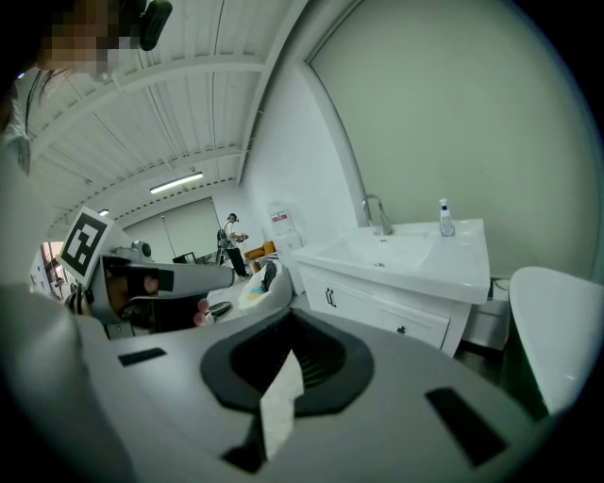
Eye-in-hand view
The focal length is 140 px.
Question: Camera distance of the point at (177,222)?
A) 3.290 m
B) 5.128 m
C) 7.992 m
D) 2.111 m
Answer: A)

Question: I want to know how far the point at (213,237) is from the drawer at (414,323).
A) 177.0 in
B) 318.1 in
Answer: A)

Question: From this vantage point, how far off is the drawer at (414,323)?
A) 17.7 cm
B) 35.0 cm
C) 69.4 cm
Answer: B)

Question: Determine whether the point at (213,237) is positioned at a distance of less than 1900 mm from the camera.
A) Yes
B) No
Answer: B)

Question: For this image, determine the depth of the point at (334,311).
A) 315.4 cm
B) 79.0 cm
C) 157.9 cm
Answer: B)

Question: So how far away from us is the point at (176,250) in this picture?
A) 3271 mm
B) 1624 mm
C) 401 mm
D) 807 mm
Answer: A)

